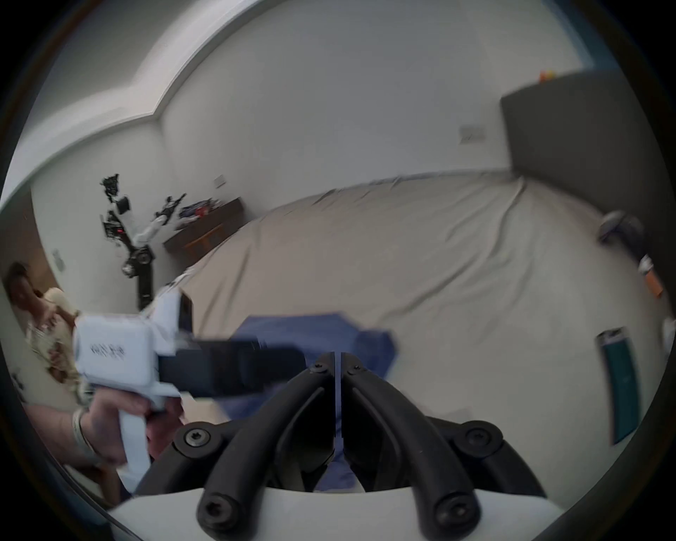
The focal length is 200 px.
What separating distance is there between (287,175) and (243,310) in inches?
52.26

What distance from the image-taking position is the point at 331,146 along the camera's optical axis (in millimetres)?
1206

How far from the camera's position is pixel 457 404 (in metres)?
0.154

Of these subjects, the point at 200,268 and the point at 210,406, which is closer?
the point at 210,406

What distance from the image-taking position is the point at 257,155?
54.84 inches

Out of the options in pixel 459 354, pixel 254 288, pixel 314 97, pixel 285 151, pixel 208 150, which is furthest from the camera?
pixel 208 150

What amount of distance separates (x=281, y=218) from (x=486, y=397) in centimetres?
122.8

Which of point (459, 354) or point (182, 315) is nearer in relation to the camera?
point (182, 315)

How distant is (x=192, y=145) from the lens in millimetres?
1468

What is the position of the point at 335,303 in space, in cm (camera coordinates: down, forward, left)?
(5.8, 35.9, 0.5)

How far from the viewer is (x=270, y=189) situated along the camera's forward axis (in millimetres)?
1557

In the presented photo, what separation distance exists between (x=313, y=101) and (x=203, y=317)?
141.5 centimetres

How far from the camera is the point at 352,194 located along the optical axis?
43.32 inches

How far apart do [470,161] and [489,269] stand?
1109 millimetres

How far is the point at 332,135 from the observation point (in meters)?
1.157

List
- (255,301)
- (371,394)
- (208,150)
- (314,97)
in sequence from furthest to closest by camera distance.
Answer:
(208,150) > (314,97) > (255,301) > (371,394)

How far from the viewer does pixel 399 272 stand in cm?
37.6

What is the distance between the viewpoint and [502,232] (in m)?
0.364

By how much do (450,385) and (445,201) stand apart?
0.640 m

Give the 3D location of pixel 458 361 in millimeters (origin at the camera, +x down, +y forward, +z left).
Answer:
(107, 193, -142)

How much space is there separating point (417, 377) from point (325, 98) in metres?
1.511

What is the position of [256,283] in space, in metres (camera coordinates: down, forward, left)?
(0.034, 0.527, 0.226)

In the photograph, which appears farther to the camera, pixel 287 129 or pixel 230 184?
pixel 230 184
